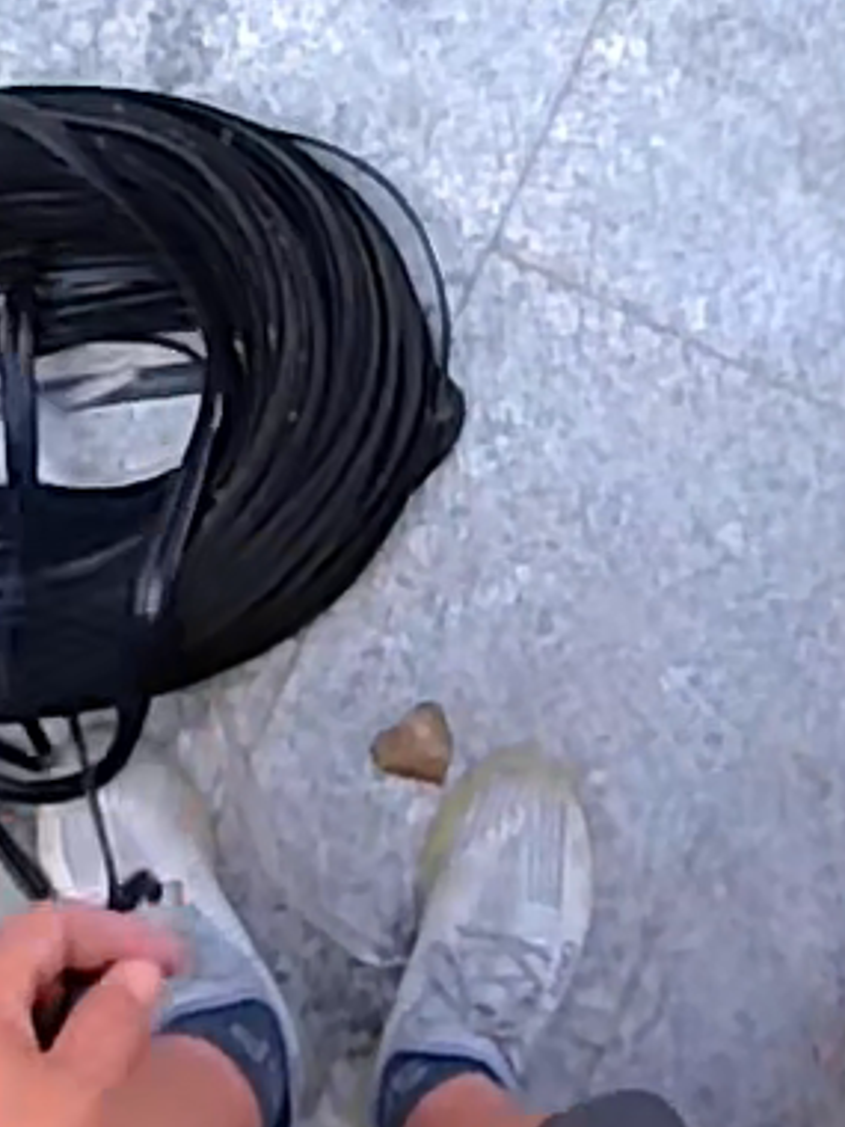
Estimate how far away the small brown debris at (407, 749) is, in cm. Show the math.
Opposite edges: (427, 702), (427, 786)
True size ≈ 5.5 cm
Apparent size = 786 - 702 = 84 px
Focal length ≈ 1730 px
Depth = focal length · true size / apparent size = 1730 · 5.5 / 84 = 113.3 cm
